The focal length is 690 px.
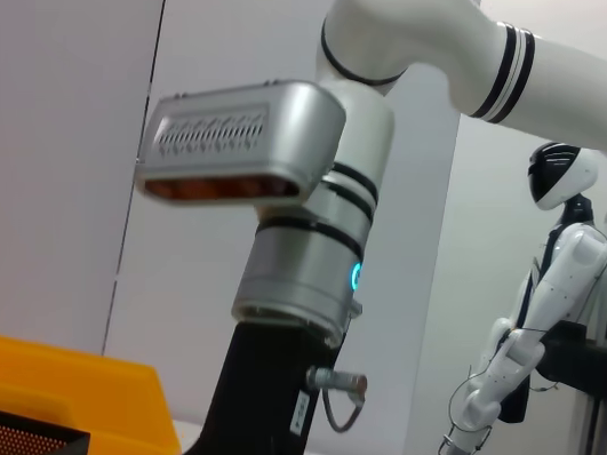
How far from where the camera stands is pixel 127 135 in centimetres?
89.1

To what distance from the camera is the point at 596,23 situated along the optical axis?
2462 mm

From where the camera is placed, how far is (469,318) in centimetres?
252.9

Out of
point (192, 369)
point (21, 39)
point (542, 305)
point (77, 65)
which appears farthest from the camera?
point (542, 305)

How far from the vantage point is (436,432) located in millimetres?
2532

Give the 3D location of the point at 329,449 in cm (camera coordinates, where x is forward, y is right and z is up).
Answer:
(83.2, 3.2, -26.7)

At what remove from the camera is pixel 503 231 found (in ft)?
8.28

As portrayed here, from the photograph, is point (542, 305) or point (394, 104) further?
point (542, 305)

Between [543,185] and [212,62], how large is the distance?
1442mm

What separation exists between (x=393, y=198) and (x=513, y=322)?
1403 mm

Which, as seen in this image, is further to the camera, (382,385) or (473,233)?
(473,233)

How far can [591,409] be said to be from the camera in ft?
6.62

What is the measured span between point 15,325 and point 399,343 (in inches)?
16.67

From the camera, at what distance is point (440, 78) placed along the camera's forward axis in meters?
0.84

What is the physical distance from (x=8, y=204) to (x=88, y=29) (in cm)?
21.6

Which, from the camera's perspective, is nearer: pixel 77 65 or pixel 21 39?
pixel 21 39

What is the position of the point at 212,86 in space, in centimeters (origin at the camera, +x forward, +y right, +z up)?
(90.4, -11.7, 18.2)

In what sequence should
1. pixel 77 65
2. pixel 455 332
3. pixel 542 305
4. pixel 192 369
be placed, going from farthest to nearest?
pixel 455 332 → pixel 542 305 → pixel 192 369 → pixel 77 65

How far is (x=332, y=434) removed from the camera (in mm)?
835

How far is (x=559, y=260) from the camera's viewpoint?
6.167 ft

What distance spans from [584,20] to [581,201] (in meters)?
0.77

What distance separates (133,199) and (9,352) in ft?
1.17

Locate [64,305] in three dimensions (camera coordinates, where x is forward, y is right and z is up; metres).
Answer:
(0.812, -0.274, -0.090)
